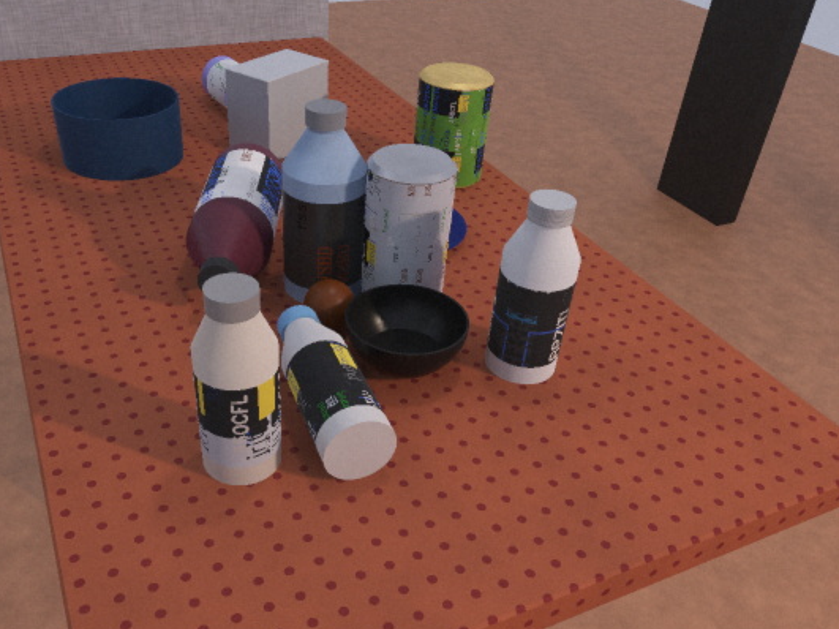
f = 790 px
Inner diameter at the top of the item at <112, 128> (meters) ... 0.12
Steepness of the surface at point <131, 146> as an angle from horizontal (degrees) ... 89
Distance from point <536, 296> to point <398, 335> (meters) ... 0.12
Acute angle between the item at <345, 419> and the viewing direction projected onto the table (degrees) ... 26
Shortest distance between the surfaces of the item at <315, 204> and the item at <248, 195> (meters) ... 0.01
